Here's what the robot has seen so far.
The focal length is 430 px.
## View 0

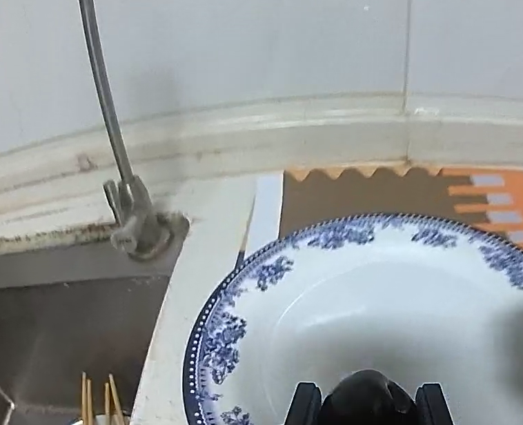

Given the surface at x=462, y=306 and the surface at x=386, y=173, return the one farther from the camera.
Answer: the surface at x=386, y=173
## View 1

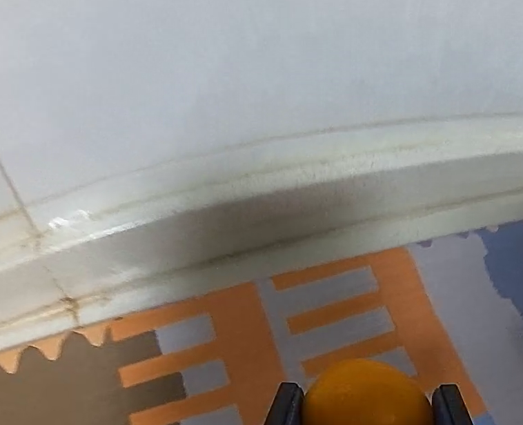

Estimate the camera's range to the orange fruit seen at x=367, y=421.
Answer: 3.8 inches
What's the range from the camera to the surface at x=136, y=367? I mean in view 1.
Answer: 7.5 inches
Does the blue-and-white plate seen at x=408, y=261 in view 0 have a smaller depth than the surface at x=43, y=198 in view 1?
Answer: nope
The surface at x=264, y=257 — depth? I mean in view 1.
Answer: 9.2 inches
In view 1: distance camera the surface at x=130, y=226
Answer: 7.9 inches
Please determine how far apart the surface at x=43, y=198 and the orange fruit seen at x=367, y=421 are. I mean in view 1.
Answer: 6.8 inches
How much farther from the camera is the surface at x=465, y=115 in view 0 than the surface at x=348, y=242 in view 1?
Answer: 4.3 inches
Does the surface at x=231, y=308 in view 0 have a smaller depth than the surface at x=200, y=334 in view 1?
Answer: nope
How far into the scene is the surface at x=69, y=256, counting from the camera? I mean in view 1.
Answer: 7.9 inches
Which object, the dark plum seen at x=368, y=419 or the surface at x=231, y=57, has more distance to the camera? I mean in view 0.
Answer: the surface at x=231, y=57
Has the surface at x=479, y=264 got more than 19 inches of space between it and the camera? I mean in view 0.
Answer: nope
